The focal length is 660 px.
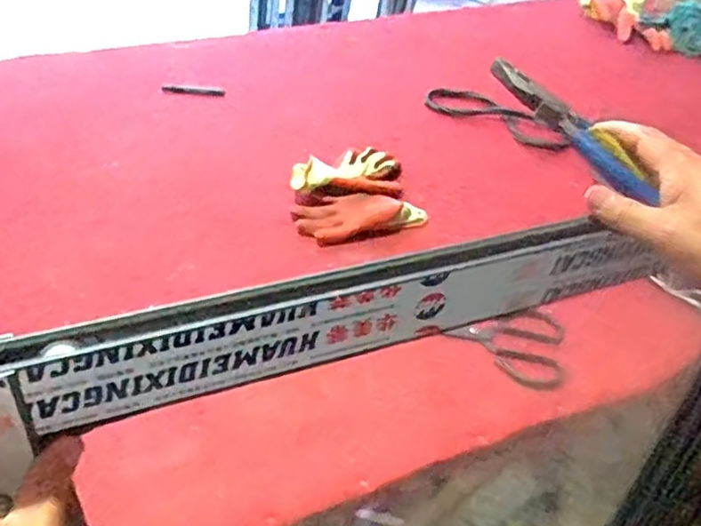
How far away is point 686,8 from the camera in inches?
79.96

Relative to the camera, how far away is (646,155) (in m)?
0.497

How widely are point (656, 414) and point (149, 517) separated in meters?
1.174

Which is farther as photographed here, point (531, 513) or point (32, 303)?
point (531, 513)

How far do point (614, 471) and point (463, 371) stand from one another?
83.7 centimetres

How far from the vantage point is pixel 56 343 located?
0.371 metres

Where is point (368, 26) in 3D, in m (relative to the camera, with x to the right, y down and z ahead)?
(0.051, -0.668, 1.862)

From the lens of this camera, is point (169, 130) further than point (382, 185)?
Yes

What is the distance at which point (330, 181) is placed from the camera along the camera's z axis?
1.183 meters

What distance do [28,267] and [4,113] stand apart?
1.254ft

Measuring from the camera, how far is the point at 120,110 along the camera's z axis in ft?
4.654

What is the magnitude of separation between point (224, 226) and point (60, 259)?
276mm

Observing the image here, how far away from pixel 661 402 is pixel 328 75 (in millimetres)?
1102

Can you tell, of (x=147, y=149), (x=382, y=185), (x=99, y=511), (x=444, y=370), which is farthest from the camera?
(x=147, y=149)

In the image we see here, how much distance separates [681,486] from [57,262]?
153.3 centimetres

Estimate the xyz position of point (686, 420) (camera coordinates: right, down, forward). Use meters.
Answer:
(0.805, 0.379, 1.584)

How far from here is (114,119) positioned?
55.23 inches

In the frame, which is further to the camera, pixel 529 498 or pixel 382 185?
pixel 529 498

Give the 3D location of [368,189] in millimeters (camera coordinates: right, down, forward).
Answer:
(33, -133, 1198)

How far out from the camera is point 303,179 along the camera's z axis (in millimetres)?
1175

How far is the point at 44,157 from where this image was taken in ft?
4.135

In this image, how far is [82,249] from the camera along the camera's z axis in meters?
1.122

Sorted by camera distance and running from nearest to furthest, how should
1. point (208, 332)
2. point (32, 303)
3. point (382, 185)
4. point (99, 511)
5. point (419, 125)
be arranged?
point (208, 332) < point (99, 511) < point (32, 303) < point (382, 185) < point (419, 125)
